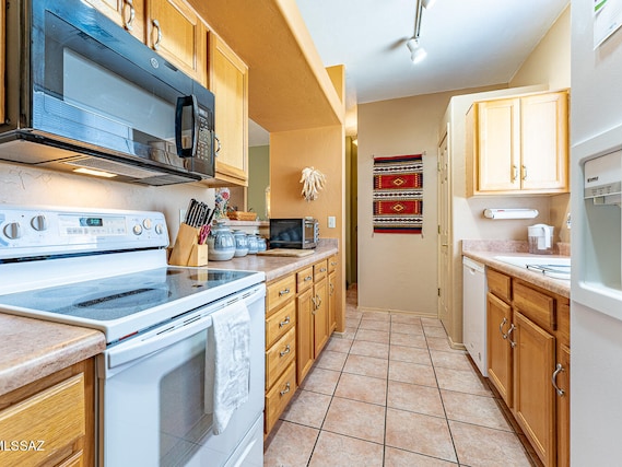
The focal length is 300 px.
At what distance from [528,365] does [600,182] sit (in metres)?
1.02

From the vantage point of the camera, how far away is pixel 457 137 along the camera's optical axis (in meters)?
2.75

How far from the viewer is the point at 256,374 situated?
1.20 metres

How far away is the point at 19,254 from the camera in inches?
33.9

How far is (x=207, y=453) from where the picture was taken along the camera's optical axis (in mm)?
891

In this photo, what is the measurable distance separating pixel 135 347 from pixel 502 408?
2084 mm

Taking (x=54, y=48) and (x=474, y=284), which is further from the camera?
(x=474, y=284)

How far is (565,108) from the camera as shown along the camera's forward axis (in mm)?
2243

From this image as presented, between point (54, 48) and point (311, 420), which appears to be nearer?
point (54, 48)

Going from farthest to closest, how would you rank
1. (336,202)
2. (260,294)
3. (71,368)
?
(336,202) > (260,294) > (71,368)

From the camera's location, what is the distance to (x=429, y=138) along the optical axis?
3.64 meters

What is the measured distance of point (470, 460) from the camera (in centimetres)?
142

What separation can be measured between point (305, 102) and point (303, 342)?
1.81 m

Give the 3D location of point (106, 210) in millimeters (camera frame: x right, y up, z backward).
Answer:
(-830, 93, -1164)

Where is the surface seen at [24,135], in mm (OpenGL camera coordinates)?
(-732, 251, -722)

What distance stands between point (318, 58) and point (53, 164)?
5.78 ft

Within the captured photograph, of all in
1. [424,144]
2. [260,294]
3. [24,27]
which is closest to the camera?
[24,27]

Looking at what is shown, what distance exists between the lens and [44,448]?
464 millimetres

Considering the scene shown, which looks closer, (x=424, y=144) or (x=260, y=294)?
(x=260, y=294)

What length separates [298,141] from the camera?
3077 millimetres

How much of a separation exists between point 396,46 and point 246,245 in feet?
7.51

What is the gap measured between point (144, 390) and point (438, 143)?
3.70 m

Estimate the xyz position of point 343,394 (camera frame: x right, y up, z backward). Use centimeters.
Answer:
(21, -104, -194)
